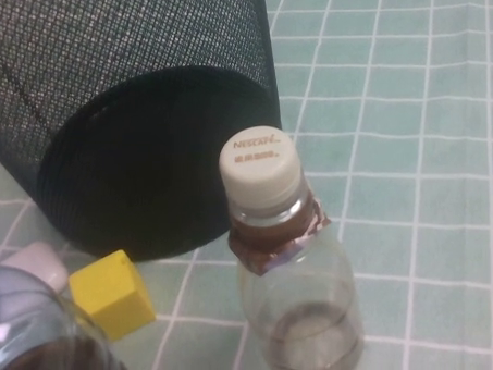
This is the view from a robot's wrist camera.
Query: Hey, the place where the yellow cube at (x=109, y=291) is: how would the white cap at (x=259, y=158) have to move to get there, in the camera's left/right, up/down and forward/back? Answer in mm. Positive means left and down and forward.
Result: (+102, +90, +110)
Query: Does the white cap at (x=259, y=158) span less than 60 millimeters in width?
Result: yes
